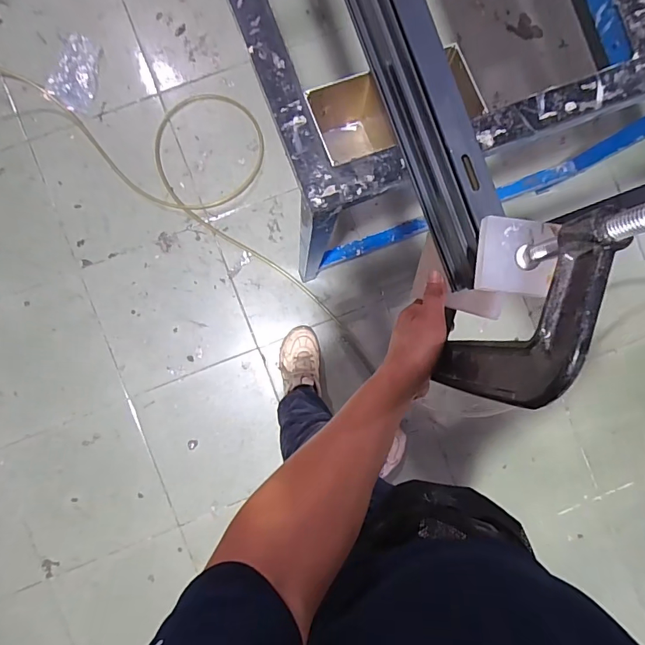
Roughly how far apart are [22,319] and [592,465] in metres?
1.706

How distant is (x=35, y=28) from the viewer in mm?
1223

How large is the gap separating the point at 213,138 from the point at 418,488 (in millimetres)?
1118

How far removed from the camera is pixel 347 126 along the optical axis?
610 mm

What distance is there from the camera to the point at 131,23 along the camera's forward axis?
1252 mm

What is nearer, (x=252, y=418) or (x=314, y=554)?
(x=314, y=554)

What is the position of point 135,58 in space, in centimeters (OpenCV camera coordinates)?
(-54.0, -76.0, 125.6)

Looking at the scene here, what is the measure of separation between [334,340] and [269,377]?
8.65 inches

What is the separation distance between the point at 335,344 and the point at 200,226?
0.517 metres

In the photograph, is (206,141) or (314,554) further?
(206,141)

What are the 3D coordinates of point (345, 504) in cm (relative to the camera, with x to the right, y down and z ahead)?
(1.9, 15.4, 36.8)

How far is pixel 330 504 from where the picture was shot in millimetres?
361

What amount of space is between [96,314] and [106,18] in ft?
2.753

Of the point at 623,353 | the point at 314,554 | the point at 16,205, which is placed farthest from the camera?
the point at 623,353

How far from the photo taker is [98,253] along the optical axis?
1.251 m

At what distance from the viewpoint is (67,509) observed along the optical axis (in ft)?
4.040

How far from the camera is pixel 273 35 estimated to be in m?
0.492

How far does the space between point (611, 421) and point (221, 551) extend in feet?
4.575

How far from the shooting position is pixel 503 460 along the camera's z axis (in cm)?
130.5

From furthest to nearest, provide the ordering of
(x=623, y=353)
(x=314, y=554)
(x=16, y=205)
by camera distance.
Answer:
1. (x=623, y=353)
2. (x=16, y=205)
3. (x=314, y=554)

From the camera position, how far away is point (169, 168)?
125.9 cm

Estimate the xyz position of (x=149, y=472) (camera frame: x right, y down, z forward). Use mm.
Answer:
(-500, 432, 1256)
